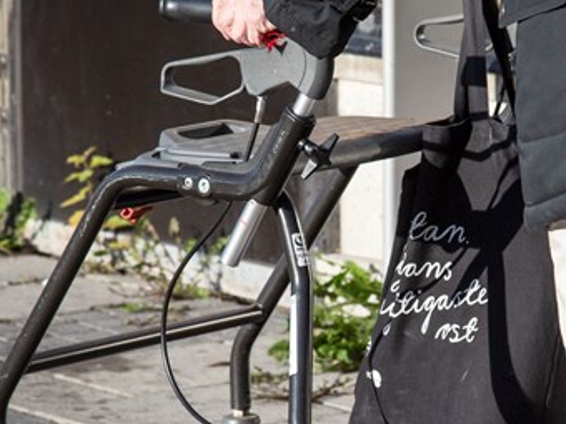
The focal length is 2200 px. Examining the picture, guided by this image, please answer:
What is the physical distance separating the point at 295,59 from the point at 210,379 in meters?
2.78

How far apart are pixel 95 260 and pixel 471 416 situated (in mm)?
4038

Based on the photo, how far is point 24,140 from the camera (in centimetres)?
791

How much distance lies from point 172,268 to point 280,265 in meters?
3.49

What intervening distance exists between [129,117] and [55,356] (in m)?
3.86

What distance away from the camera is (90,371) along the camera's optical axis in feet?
20.6

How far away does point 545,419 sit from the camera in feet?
11.9

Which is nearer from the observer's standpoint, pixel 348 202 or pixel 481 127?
pixel 481 127

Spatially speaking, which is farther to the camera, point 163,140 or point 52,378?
point 52,378

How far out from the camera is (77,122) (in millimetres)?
7727

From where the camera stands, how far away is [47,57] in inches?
306

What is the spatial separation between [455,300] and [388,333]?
0.14m

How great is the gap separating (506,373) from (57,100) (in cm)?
438

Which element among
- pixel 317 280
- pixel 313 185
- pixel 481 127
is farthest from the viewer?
pixel 317 280

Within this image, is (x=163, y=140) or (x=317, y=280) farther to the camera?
(x=317, y=280)

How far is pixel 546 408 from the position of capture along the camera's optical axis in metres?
3.62

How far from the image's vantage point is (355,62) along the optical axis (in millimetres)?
6855

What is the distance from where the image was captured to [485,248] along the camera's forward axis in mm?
3607

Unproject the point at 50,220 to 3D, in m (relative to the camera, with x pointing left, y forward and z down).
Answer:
(0.82, 7.85, 0.03)

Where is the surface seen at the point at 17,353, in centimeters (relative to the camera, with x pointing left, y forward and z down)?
(44, 370, 24)

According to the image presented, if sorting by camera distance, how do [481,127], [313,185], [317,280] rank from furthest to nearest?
[317,280], [313,185], [481,127]

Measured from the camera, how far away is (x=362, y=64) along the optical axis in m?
6.84

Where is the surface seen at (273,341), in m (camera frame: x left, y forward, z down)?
(0.03, 6.36, 0.38)
